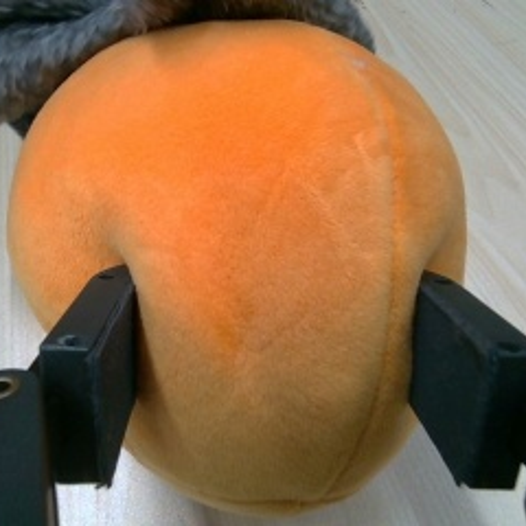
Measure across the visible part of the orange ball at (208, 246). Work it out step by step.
Real size ~ 8.1 cm
Edges: (14, 181), (410, 315)
Apparent size = sqrt((410 - 14)**2 + (315 - 181)**2) = 418 px
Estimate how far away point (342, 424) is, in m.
0.078
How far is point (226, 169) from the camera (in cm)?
8.0
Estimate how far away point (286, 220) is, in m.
0.078
